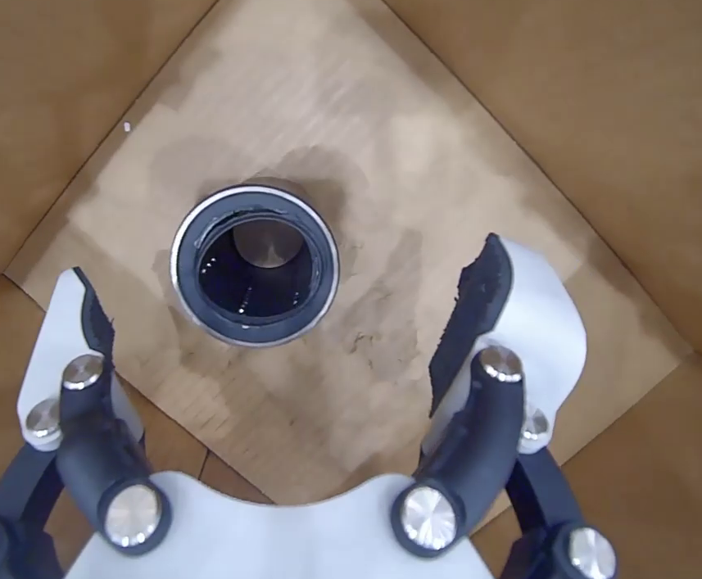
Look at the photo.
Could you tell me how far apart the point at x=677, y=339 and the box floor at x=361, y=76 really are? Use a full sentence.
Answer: Taking depth into account, the point at x=677, y=339 and the box floor at x=361, y=76 are 8.1 inches apart.
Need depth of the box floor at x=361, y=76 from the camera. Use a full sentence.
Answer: The camera is separated from the box floor at x=361, y=76 by 6.3 inches.
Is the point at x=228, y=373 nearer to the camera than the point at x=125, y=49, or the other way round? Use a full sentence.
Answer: Of the point at x=125, y=49 and the point at x=228, y=373, the camera is closer to the point at x=125, y=49.
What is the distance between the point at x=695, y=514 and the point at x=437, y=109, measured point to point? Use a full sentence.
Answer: Taking depth into account, the point at x=695, y=514 and the point at x=437, y=109 are 8.0 inches apart.
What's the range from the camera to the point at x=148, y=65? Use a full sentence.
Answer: The range from the camera to the point at x=148, y=65 is 5.5 inches.
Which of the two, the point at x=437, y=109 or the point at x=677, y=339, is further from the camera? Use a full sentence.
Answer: Of the point at x=437, y=109 and the point at x=677, y=339, the one with the larger depth is the point at x=677, y=339.
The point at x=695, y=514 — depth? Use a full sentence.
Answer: The range from the camera to the point at x=695, y=514 is 6.8 inches.
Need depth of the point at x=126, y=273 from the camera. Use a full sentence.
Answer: Seen from the camera, the point at x=126, y=273 lies at a depth of 6.9 inches.
